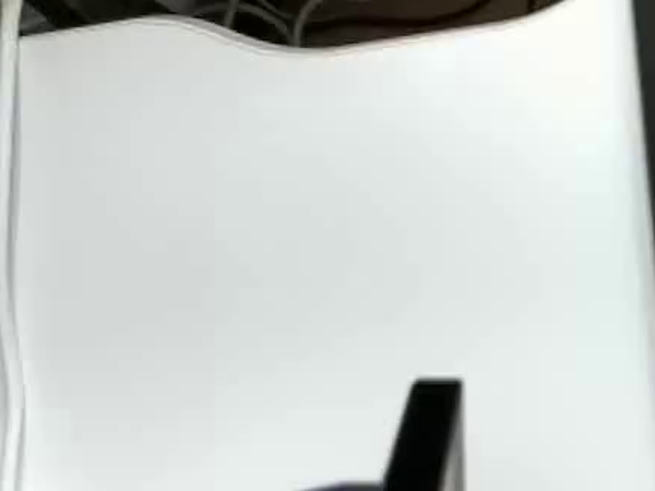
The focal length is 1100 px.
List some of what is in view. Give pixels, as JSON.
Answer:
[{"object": "thick white cable", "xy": [8, 271]}]

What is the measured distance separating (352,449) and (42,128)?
239mm

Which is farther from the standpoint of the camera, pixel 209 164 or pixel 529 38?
pixel 209 164

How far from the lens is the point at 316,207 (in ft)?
1.972

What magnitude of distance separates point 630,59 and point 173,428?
33.4 centimetres

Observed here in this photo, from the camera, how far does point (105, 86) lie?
0.612 meters

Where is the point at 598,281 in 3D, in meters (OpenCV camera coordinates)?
(0.143, 0.019, 0.570)

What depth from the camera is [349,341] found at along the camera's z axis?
0.619 m

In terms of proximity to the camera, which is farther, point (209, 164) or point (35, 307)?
point (35, 307)

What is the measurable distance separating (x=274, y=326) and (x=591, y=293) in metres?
0.177

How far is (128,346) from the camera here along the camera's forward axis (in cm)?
65.4

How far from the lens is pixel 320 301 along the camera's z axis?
61.6 centimetres

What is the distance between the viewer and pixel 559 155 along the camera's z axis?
55.7cm

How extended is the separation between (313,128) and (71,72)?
12.8 cm

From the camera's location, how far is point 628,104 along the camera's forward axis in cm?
54.0

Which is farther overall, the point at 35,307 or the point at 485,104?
the point at 35,307

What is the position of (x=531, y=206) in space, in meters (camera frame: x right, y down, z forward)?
(0.106, -0.021, 0.569)

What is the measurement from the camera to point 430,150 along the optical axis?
0.575m
